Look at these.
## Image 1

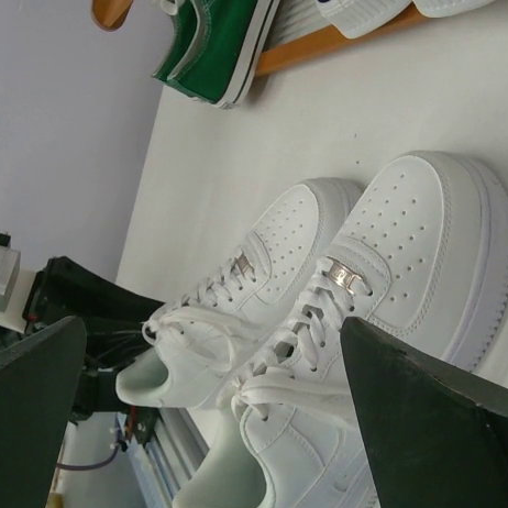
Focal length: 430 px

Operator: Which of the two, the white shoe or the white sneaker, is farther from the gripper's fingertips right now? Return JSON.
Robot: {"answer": "white shoe"}
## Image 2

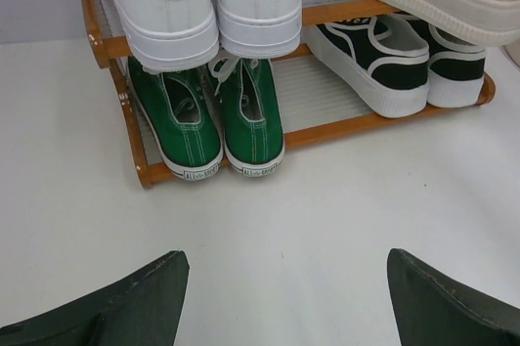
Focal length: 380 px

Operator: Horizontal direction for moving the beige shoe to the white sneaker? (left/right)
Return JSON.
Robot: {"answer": "left"}
